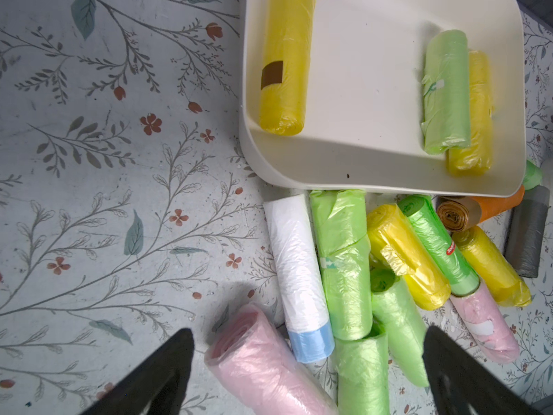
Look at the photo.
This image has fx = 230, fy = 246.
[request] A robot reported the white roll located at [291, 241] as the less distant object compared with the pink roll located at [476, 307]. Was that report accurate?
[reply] Yes
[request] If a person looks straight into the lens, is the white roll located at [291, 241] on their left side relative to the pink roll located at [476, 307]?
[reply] No
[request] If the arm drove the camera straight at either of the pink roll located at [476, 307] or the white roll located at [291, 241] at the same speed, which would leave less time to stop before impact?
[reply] The white roll
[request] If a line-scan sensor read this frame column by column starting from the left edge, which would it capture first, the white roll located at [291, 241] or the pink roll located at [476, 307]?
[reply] The white roll
